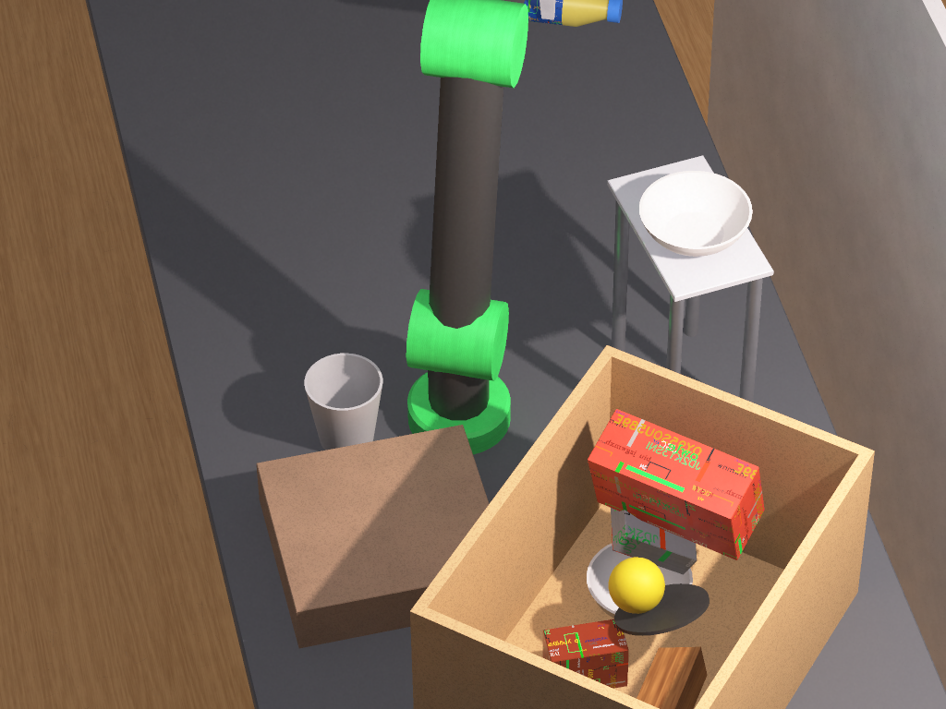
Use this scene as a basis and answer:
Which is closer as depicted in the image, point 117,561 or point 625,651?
point 625,651

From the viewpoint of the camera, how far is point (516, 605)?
3.370 meters

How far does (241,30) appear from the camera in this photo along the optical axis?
4043mm

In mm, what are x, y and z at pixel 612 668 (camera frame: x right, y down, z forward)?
(140, 316, 3310)

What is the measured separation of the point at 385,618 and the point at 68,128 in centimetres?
186.6

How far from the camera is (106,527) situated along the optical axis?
449.8 centimetres

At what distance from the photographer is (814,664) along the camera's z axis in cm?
335.7

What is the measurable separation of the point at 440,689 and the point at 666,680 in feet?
0.723

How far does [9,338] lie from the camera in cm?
474.7

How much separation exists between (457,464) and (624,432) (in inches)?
9.24

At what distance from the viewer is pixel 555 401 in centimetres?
361.2

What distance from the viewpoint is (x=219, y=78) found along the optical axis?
13.069ft

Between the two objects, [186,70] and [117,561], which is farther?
[117,561]

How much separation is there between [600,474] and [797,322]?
43.36 inches

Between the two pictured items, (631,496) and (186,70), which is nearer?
(631,496)

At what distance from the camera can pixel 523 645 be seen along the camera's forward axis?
11.067 ft

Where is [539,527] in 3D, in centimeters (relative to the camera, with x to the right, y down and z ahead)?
(6.8, 17.6, 334.7)
